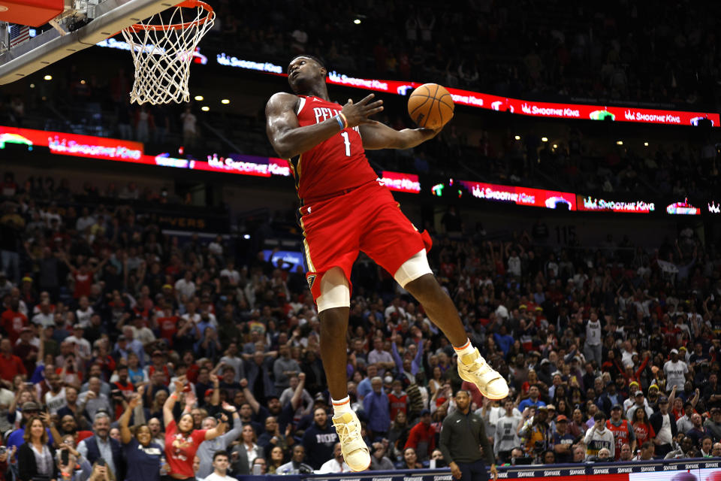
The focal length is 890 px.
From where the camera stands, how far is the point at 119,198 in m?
19.7

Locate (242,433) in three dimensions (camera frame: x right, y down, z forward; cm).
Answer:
(-139, 226, 1041)

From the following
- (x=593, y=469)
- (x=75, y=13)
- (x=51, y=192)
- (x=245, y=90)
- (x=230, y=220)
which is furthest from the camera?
(x=245, y=90)

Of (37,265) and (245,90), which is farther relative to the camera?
(245,90)

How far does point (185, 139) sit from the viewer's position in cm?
2186

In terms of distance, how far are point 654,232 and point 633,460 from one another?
20980mm

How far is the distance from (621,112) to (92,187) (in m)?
17.9

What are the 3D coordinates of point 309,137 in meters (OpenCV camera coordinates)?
(-0.25, -0.50, 4.32)

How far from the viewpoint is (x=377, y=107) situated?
14.5 feet

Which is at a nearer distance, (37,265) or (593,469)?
(593,469)

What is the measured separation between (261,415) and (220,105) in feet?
52.5

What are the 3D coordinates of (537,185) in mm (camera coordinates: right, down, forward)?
(5648, -1763, 28359)

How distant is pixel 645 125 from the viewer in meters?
31.5

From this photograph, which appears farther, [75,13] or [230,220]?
[230,220]

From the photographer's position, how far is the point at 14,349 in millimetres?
11930

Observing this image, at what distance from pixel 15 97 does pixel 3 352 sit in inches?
390

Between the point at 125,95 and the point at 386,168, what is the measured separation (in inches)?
301

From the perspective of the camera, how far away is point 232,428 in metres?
10.9

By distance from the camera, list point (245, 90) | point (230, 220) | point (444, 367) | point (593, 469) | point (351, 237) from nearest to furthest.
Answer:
1. point (351, 237)
2. point (593, 469)
3. point (444, 367)
4. point (230, 220)
5. point (245, 90)

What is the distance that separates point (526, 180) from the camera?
28234 mm

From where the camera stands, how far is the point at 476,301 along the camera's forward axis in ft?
65.5

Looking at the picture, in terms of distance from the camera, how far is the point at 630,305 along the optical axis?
21.0 m

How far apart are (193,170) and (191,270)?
687cm
